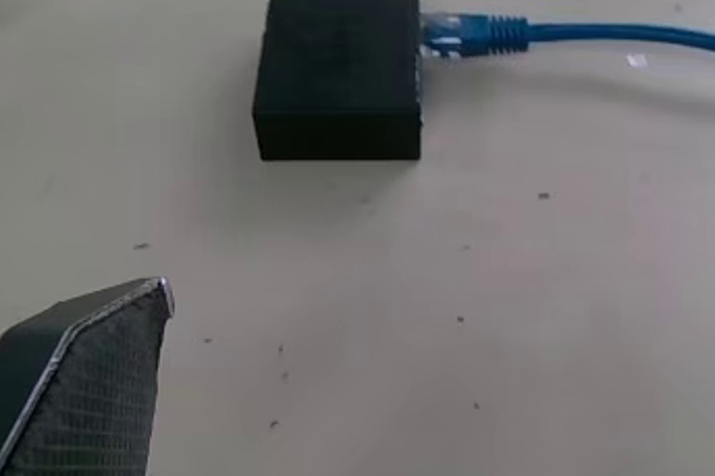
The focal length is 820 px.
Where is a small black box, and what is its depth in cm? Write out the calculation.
Pixel: (337, 75)
Opposite edges: (260, 70), (418, 70)
Size in the image = 418 - 260 = 158 px
Real size ≈ 4.1 cm
Distance from the camera = focal length · real size / size in the image = 820 · 4.1 / 158 = 21.3 cm
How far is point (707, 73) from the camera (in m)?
0.231
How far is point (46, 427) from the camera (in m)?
0.067
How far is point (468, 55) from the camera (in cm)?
23.2
